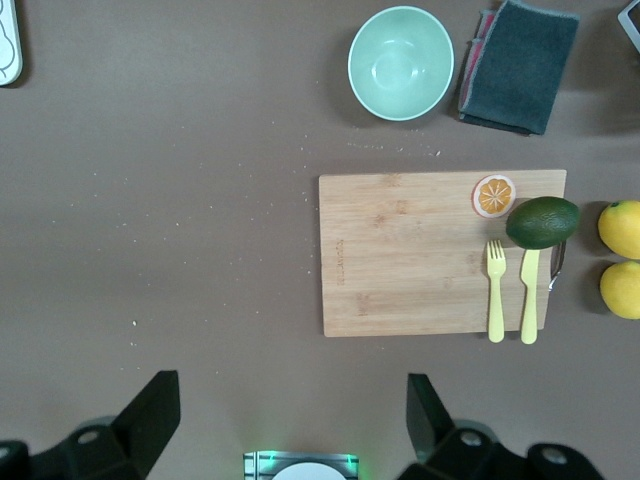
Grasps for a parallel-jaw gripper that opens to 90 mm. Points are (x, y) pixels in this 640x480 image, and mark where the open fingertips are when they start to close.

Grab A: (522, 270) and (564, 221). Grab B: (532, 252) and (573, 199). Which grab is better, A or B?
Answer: B

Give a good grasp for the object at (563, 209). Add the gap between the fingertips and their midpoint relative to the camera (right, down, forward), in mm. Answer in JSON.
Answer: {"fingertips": [[524, 253], [566, 195]], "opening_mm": 88, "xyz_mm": [286, -21, 495]}

